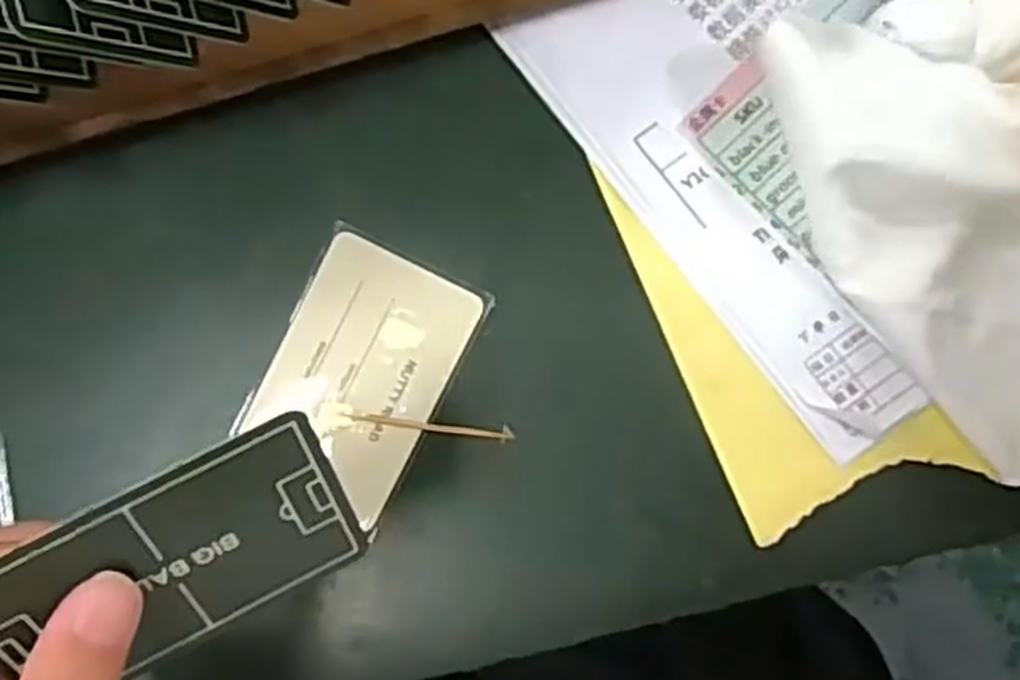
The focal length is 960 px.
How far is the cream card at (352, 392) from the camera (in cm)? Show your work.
Edge pixels: (479, 296), (359, 526)
True size ≈ 8.4 cm
Apparent size = √((479 − 359)² + (526 − 296)²) = 259 px
Depth = focal length × true size / apparent size = 960 × 8.4 / 259 = 31.1 cm
